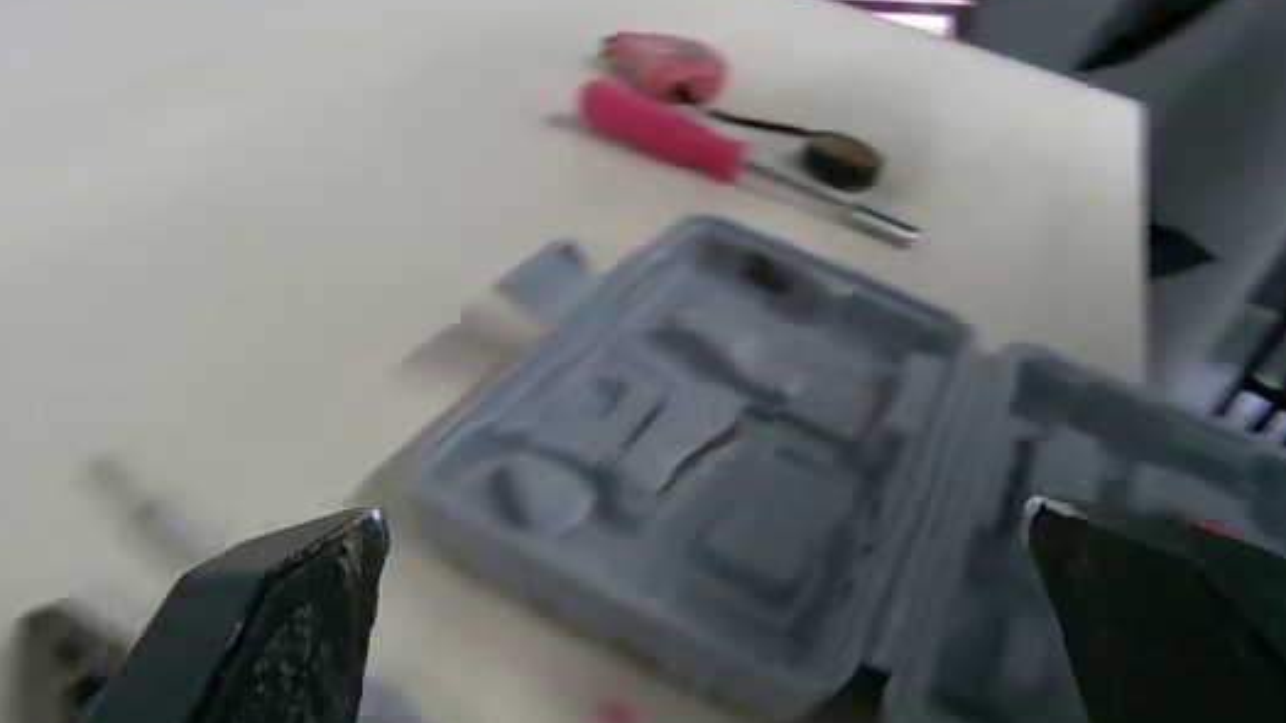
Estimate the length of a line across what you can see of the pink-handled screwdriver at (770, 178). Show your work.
Real size ≈ 17.2 cm
Endpoints: (582, 97), (915, 240)
Size in pixels = √((915 - 582)² + (240 - 97)²) = 362 px
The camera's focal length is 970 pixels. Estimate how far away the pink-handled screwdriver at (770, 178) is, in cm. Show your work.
Depth = focal length × real size / size in pixels = 970 × 17.2 / 362 = 46.1 cm
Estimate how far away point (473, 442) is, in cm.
25.5
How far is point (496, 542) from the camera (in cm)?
23.0
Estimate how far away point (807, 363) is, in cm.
31.8
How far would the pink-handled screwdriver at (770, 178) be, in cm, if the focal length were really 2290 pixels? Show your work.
Depth = focal length × real size / size in pixels = 2290 × 17.2 / 362 = 108.8 cm
